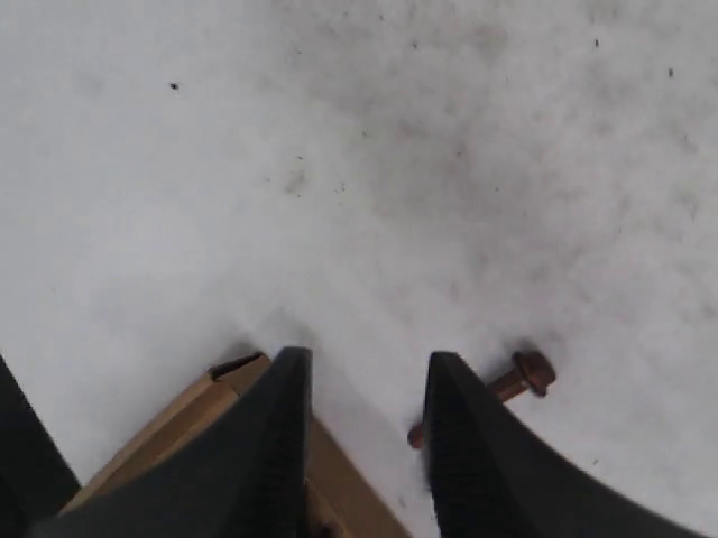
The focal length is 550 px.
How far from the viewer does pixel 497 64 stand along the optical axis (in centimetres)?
23.4

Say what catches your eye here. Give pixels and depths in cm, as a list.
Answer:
- box [181,420]: 27.2 cm
- bolt [505,387]: 23.0 cm

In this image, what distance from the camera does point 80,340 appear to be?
1.074 feet

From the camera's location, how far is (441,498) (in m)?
0.102

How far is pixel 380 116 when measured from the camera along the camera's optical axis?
0.252 m

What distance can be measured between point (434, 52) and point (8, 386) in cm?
32.7

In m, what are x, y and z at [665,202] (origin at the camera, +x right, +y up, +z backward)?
(0.118, 0.016, -0.215)

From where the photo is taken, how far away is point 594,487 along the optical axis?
0.071 m

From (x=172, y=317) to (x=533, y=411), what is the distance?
19.0 centimetres

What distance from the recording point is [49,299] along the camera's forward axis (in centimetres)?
33.2

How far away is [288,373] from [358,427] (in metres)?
0.178

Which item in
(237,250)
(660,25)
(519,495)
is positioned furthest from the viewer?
(237,250)

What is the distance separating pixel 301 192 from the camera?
269 mm

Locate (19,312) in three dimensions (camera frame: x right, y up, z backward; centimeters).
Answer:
(-20.8, -4.1, -34.3)

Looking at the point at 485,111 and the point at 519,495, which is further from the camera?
the point at 485,111

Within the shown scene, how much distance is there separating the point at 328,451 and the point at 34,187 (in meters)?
0.229

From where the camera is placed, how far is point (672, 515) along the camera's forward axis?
222 millimetres

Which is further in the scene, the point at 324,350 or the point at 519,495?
the point at 324,350
